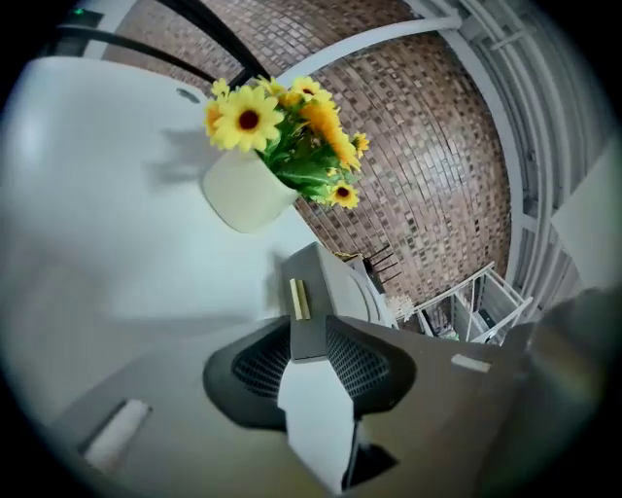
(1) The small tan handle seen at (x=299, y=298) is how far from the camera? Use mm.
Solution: About 139 millimetres
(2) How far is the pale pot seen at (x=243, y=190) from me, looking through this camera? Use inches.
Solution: About 5.1 inches
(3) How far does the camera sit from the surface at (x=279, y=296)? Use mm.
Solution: About 171 millimetres
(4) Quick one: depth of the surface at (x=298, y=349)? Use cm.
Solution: About 12.0 centimetres
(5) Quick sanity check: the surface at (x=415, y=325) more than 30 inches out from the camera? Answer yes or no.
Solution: Yes
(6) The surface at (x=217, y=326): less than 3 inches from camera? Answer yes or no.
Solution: No
